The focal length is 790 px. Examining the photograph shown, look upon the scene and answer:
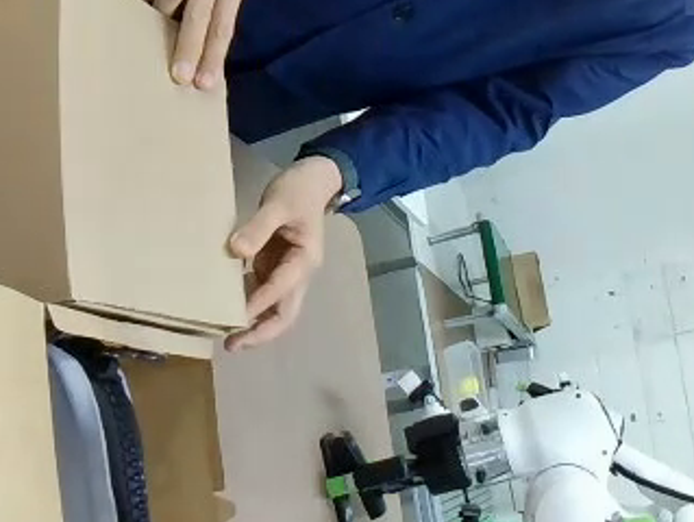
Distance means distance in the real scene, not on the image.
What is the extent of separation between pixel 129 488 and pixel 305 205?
0.329 m

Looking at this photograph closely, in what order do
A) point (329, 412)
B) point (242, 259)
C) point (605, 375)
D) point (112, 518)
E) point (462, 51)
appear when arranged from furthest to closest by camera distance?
point (605, 375), point (329, 412), point (462, 51), point (242, 259), point (112, 518)

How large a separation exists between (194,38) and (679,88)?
299.6 cm

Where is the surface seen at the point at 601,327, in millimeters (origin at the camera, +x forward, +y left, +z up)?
(3281, -1099, -271)

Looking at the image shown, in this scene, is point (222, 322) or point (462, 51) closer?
point (222, 322)

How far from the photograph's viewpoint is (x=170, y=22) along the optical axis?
1.910ft

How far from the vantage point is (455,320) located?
85.02 inches

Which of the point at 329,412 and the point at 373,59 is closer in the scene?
the point at 373,59

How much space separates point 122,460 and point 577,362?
3.108 m

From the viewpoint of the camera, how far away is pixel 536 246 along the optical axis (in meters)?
3.475

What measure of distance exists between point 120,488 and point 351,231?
33.79 inches

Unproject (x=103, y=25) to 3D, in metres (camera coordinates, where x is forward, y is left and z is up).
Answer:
(0.490, 0.159, 0.158)

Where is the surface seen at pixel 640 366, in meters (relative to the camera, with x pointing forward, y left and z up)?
(3.179, -1.250, -0.429)

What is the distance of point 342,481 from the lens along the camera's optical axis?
909 mm

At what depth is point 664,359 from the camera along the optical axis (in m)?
3.147

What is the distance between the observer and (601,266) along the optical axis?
3343mm

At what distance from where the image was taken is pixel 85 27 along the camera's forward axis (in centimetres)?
47.0

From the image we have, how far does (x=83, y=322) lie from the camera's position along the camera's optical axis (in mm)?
410

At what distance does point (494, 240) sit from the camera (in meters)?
2.145

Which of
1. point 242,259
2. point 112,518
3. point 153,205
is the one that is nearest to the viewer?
point 112,518

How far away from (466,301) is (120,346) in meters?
1.916

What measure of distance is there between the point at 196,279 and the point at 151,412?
10.3 cm

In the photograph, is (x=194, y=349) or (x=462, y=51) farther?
(x=462, y=51)
